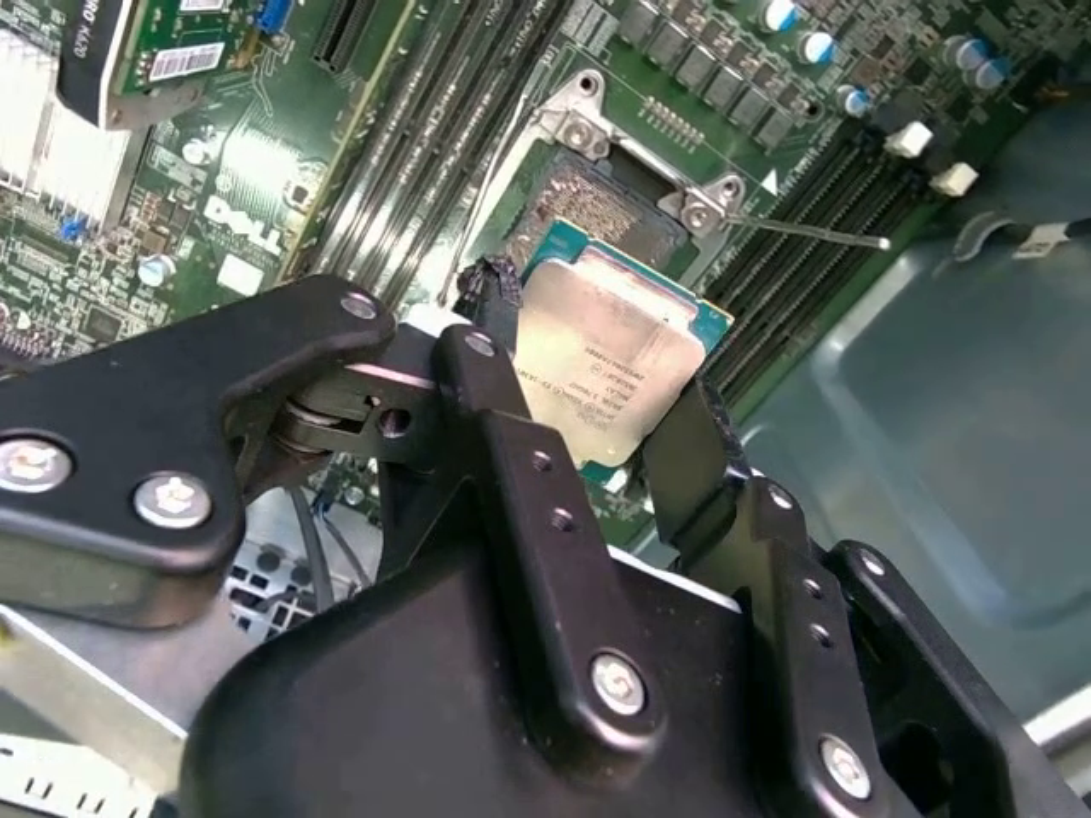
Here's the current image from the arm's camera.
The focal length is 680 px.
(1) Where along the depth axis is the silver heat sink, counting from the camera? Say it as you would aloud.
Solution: two hundred six millimetres
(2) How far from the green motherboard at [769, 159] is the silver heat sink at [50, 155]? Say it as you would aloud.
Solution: two hundred twenty-four millimetres
